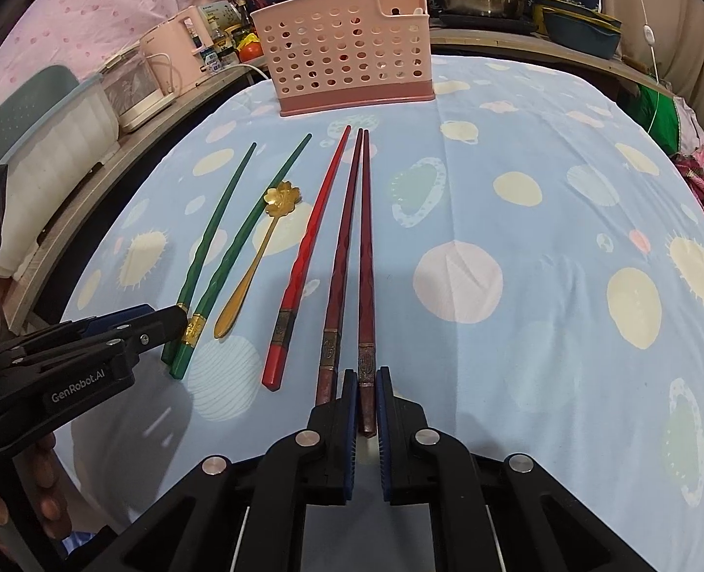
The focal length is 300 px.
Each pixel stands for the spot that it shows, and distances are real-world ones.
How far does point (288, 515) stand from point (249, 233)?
0.608 ft

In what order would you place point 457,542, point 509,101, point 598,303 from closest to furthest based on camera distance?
point 457,542 < point 598,303 < point 509,101

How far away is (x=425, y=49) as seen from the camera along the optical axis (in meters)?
0.243

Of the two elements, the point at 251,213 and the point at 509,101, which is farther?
the point at 509,101

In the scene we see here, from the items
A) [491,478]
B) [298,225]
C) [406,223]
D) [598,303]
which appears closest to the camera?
[491,478]

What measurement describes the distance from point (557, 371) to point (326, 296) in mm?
118

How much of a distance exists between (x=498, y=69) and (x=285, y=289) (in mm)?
471

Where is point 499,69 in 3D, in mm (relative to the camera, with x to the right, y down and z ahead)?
(225, -350, 346)

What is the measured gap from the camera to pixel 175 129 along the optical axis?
436mm

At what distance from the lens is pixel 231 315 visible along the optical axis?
161 mm

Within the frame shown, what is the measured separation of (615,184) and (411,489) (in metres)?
0.255

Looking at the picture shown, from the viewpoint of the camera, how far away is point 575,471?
0.260ft

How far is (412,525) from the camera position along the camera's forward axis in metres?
0.085

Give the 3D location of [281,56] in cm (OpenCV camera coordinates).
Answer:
(-8.2, -25.9, 26.1)

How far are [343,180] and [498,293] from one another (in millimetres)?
135

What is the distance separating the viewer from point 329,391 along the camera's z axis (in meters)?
0.124

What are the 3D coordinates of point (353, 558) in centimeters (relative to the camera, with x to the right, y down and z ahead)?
(-0.1, 10.4, 8.1)

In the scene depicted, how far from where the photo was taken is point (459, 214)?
0.556 ft

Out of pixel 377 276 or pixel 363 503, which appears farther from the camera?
pixel 377 276

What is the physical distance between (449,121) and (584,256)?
6.93 inches

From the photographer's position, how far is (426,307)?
0.139 m

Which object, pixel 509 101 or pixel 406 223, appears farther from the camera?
pixel 509 101

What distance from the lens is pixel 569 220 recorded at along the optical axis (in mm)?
150
